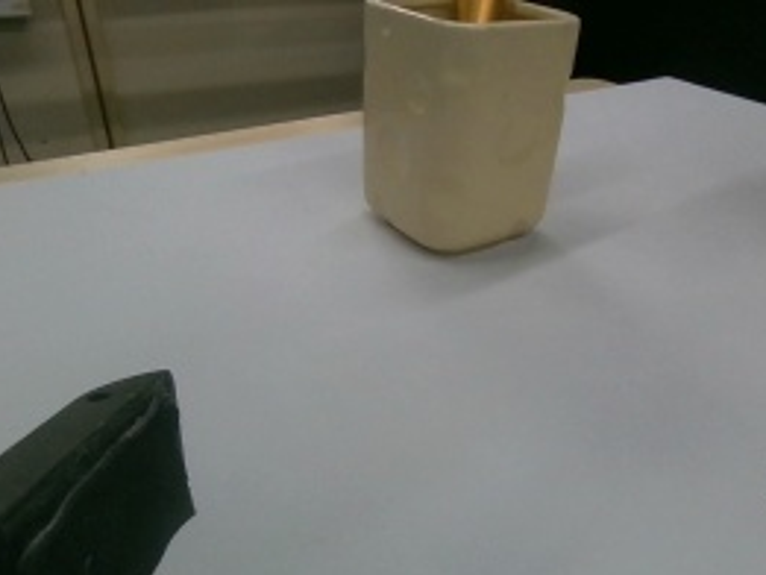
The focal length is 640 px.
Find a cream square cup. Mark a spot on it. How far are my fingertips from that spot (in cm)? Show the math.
Where the fingertips would meet: pixel (471, 394), depth ≈ 11.4 cm
Cream square cup: pixel (465, 80), depth ≈ 26.9 cm
Forward = object depth − fingertip depth = 26.9 − 11.4 = 15.5 cm
Right of the fingertips ≈ 1.0 cm
Down from the fingertips ≈ -12.2 cm
Distance = √(forward² + right² + down²) = √(15.5² + 1.0² + (-12.2)²) = 19.8 cm
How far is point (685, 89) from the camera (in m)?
0.651
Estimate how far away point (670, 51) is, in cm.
117.4
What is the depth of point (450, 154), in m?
0.288
